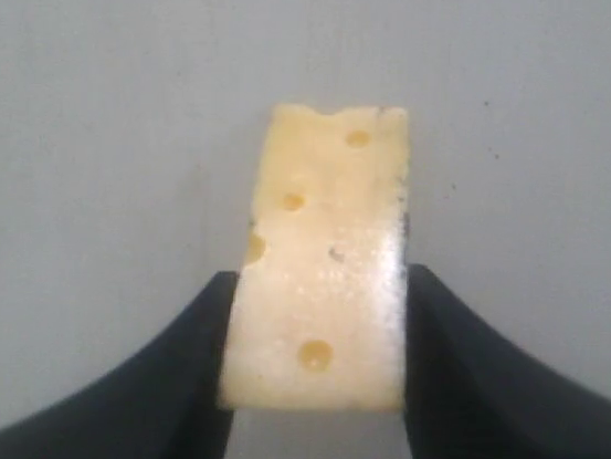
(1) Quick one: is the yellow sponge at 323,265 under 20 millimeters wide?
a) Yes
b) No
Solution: b) No
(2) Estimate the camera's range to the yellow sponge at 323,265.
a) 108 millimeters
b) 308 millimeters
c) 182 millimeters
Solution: a) 108 millimeters
